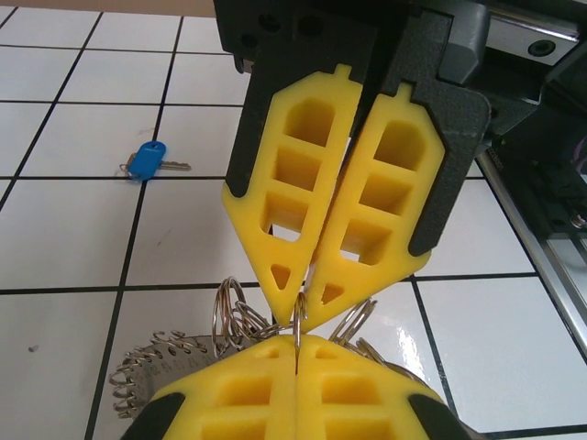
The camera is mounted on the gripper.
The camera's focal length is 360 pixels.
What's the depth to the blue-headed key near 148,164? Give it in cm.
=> approx. 29.8 cm
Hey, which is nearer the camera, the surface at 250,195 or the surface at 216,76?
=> the surface at 250,195
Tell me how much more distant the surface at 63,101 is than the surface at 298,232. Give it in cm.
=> approx. 25.0 cm
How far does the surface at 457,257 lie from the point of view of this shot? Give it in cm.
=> approx. 27.5 cm
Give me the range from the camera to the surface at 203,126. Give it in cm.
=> approx. 34.2 cm
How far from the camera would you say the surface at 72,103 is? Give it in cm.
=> approx. 34.7 cm
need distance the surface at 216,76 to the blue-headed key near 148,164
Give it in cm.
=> approx. 15.2 cm
